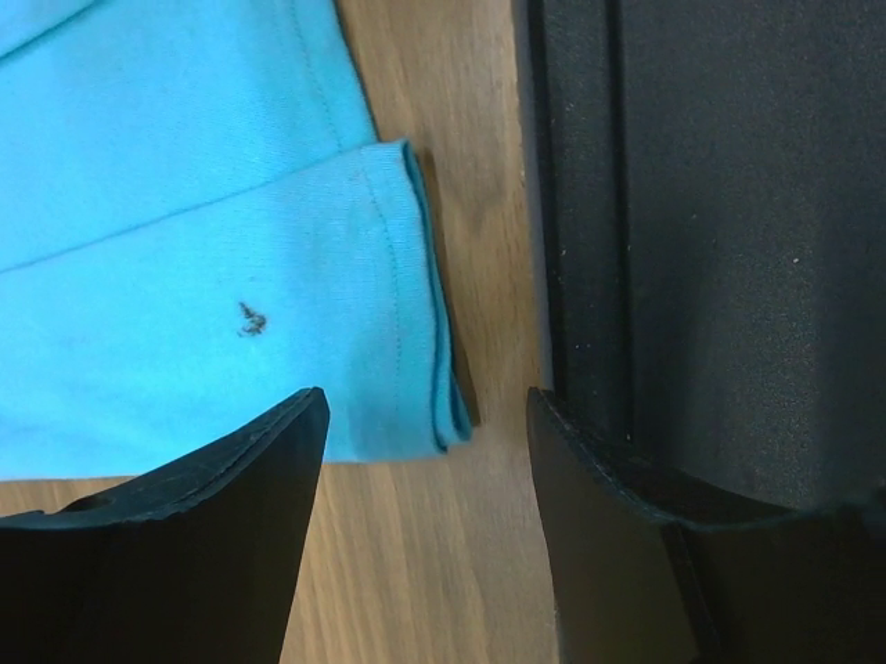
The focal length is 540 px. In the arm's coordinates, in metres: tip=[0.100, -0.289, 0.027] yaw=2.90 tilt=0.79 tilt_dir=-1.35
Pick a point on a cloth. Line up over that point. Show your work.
Cloth: at (216, 249)
Where the gripper would land: (437, 391)
Error right in the image ~ -0.081 m
Error up in the image ~ 0.040 m
Image right, in the arm's axes = (cos(yaw), sin(yaw)) = (cos(2.90), sin(2.90)) = (-0.971, 0.239)
Image up, in the arm's axes = (-sin(yaw), cos(yaw)) = (-0.239, -0.971)
Move = error right * image right + error up * image up = -0.081 * (-0.971, 0.239) + 0.040 * (-0.239, -0.971) = (0.069, -0.058) m
Target = tip + move = (0.100, -0.289) + (0.069, -0.058) = (0.169, -0.347) m
Distance to move = sqrt(0.069**2 + (-0.058)**2) = 0.090 m
Lined up before the move (within 0.02 m)? 0.090 >= 0.02, so no
